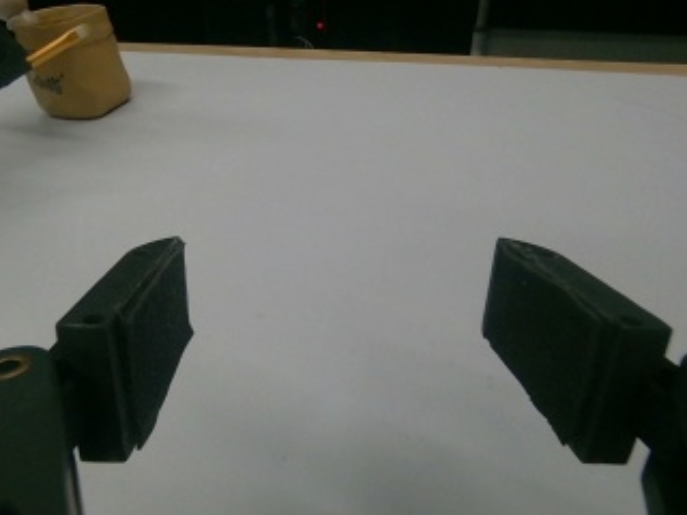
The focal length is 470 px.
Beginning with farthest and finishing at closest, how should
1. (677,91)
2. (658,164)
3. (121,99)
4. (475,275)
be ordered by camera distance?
1. (121,99)
2. (677,91)
3. (658,164)
4. (475,275)

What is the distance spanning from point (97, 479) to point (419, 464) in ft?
0.340

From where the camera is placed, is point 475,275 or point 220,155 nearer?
point 475,275

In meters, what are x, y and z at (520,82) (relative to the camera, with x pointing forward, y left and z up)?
(0.381, -0.139, 0.138)

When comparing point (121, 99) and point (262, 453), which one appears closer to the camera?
point (262, 453)

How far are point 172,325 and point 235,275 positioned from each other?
0.126 metres

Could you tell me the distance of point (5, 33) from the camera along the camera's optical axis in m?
0.261

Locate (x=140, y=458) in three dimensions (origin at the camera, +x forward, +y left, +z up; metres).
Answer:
(0.149, 0.068, -0.067)

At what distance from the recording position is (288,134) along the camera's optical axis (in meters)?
0.335

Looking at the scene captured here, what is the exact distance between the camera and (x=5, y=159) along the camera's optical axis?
0.327 meters

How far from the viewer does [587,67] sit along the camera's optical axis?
0.437 m

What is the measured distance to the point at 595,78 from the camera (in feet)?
1.240

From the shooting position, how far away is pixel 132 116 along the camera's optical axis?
0.378 m

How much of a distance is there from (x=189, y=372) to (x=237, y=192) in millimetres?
131

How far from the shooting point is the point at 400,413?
0.161m

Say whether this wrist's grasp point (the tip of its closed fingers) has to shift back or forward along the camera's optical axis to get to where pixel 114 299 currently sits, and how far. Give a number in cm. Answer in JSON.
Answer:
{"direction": "back", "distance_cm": 3.8}

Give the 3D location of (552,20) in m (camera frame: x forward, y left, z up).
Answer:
(1.611, -0.689, 0.787)

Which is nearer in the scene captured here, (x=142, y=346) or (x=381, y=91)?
(x=142, y=346)

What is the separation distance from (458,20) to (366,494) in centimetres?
179.4

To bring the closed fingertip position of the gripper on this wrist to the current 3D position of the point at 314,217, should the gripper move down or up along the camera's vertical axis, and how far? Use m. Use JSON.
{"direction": "up", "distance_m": 0.030}

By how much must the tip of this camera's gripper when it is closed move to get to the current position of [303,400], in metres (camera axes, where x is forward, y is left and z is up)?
(0.053, 0.012, -0.042)

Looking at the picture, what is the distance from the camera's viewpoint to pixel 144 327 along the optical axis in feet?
0.257

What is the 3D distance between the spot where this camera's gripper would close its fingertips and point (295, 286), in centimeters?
10.1

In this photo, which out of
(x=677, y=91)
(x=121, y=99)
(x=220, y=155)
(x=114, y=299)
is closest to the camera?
(x=114, y=299)

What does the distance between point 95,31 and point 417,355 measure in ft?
1.183

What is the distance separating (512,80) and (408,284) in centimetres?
25.6

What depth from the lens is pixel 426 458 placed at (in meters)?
0.148
